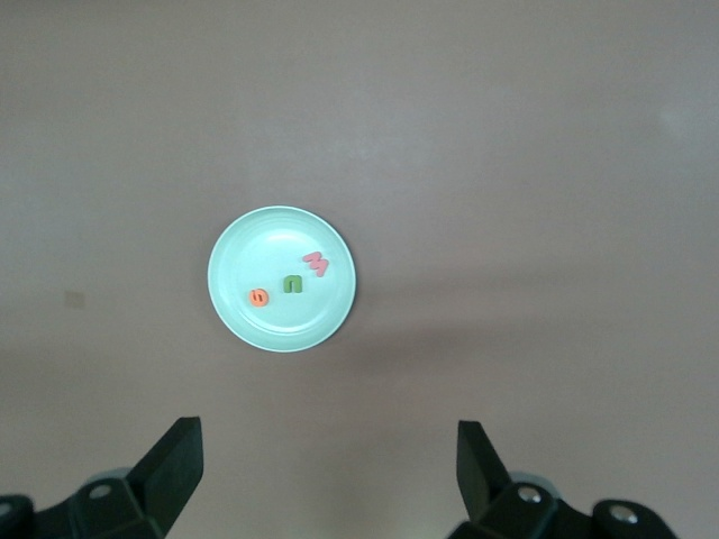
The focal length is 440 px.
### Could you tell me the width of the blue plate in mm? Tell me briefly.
Edge to edge, the blue plate spans 199 millimeters.

